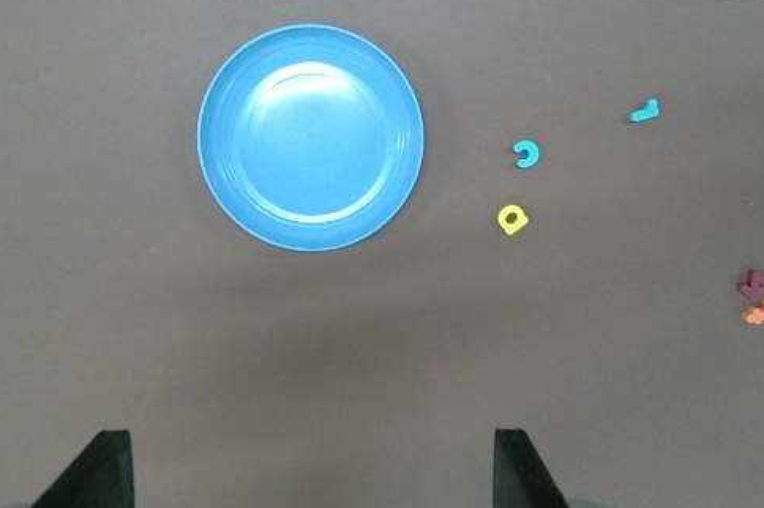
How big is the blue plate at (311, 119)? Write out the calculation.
Real span ≈ 19.7 cm
Edges: (310, 26), (310, 250)
Apparent span = 250 - 26 = 224 px
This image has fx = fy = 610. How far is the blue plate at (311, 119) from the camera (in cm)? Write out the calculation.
Distance from the camera = focal length · real span / apparent span = 610 · 19.7 / 224 = 53.6 cm
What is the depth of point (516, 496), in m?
0.127
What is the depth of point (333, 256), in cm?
57.5
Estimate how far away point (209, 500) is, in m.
0.613
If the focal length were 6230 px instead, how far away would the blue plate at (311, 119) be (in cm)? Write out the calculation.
Distance from the camera = focal length · real span / apparent span = 6230 · 19.7 / 224 = 547.9 cm
